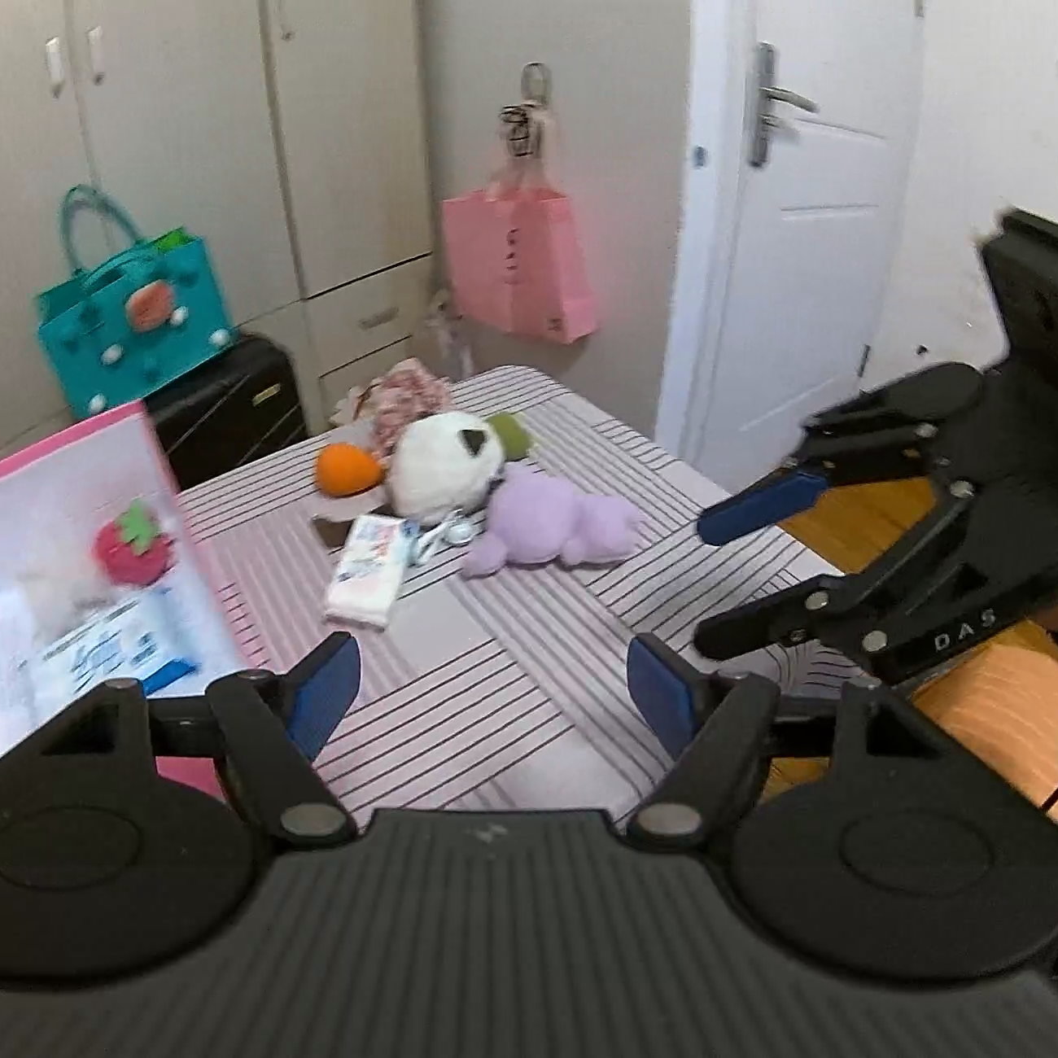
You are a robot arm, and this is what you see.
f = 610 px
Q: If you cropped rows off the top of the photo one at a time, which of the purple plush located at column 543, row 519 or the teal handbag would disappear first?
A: The teal handbag
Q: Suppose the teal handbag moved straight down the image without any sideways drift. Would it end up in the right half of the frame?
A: No
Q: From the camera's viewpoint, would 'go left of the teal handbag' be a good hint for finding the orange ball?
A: No
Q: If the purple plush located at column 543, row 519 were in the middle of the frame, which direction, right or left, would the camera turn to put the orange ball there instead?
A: Left
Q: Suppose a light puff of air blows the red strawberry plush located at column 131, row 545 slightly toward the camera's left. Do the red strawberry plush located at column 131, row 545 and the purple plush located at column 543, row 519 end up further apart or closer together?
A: Further apart
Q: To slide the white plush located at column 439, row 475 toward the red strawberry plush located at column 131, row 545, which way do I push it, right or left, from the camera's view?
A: Left
